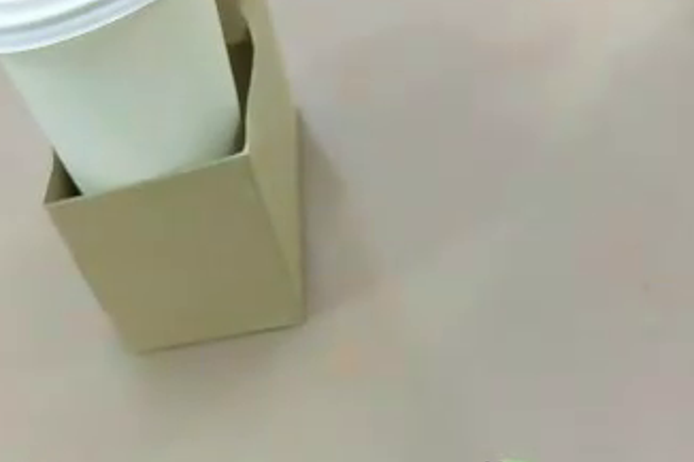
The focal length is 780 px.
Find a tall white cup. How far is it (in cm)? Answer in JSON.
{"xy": [98, 18], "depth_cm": 23.1}
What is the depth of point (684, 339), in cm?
26.9
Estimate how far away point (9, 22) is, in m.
0.230
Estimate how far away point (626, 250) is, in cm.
30.7
